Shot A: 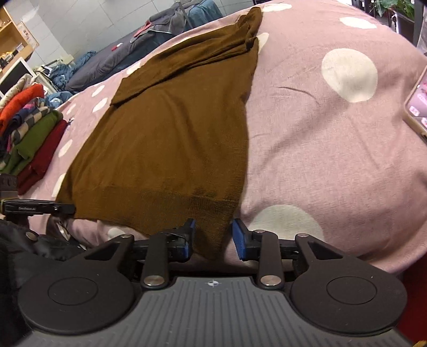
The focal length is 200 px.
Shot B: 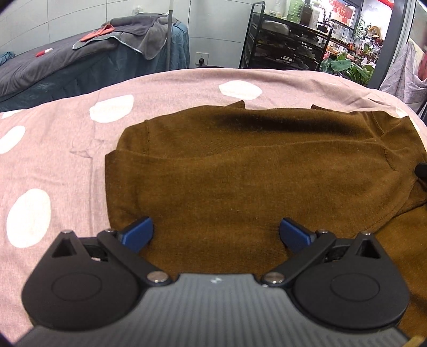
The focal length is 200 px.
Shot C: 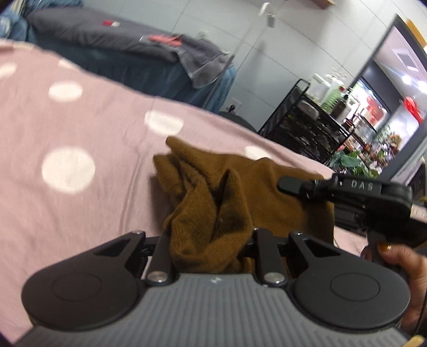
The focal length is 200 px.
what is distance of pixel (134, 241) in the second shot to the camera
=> 96 mm
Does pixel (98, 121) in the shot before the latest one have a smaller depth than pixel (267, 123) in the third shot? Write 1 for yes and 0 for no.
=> 1
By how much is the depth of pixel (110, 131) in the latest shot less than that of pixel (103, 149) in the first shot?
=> 96 mm
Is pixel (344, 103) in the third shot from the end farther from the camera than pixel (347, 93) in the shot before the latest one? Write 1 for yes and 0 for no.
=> 0
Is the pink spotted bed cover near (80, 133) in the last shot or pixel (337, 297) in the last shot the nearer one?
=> Pixel (337, 297) in the last shot
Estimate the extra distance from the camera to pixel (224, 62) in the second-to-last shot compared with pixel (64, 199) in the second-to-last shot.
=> 1044 mm
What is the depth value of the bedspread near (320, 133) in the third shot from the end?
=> 145 mm
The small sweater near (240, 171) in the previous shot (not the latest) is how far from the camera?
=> 156 mm
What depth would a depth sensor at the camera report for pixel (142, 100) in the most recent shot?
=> 333 mm
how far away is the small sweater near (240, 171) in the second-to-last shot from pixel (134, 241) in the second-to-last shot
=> 95 mm
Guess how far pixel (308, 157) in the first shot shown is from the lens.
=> 142 mm
